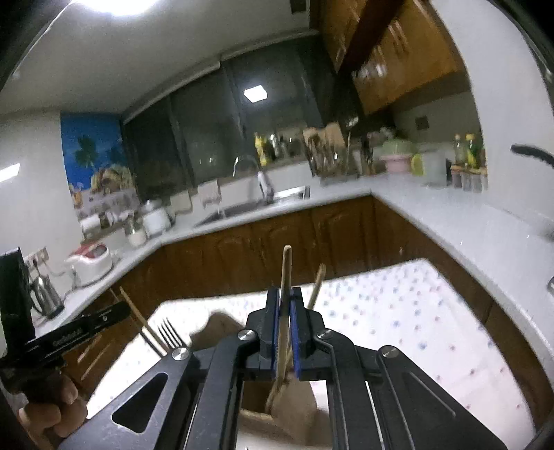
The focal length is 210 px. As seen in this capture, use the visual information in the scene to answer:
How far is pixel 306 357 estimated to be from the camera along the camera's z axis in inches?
2.66

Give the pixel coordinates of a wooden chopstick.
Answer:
(286,273)

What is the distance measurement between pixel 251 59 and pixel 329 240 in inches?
69.05

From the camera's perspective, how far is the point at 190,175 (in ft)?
6.233

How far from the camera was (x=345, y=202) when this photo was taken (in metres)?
1.109

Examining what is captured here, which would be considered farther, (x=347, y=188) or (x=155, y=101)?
(x=155, y=101)

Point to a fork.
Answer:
(169, 334)

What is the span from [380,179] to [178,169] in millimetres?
1817

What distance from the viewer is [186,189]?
1.942 m

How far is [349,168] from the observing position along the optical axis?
1.399m

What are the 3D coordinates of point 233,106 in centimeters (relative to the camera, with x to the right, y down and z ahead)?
(-43.1, -118.5, 162.7)

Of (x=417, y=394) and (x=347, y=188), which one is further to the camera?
(x=347, y=188)

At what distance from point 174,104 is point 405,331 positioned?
7.933ft

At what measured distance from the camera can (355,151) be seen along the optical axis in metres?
1.406

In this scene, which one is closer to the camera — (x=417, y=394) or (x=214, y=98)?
(x=417, y=394)

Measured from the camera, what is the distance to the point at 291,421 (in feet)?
0.462

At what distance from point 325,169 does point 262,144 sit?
0.532 m

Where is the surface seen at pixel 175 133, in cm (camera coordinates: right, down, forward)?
(-106.6, -105.1, 176.9)

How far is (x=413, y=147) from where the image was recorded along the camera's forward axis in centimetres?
118.7
